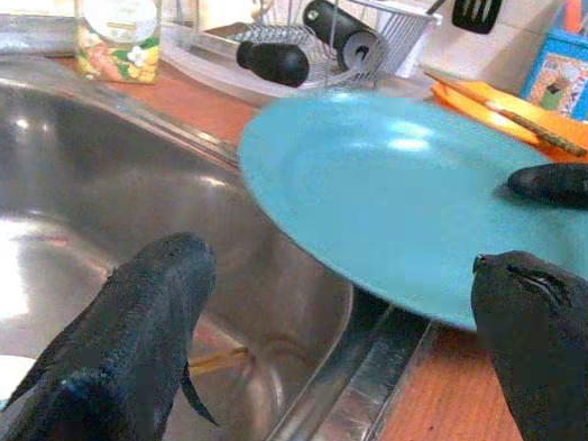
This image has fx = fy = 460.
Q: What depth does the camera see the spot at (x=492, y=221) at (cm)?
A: approx. 28.2 cm
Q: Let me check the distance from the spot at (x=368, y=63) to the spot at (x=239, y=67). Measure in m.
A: approx. 0.198 m
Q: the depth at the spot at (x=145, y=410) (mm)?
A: approx. 68 mm
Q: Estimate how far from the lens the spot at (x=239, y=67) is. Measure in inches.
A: approx. 19.7 in
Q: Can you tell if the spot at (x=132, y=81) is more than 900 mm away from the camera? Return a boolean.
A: false
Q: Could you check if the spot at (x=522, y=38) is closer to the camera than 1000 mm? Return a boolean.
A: true
